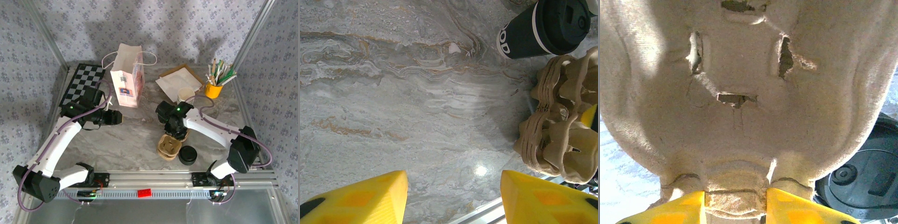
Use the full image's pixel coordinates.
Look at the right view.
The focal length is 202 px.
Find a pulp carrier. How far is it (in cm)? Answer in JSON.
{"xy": [733, 77], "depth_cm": 10.9}
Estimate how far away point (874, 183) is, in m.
0.146
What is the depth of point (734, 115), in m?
0.105
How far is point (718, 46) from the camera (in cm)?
10.3
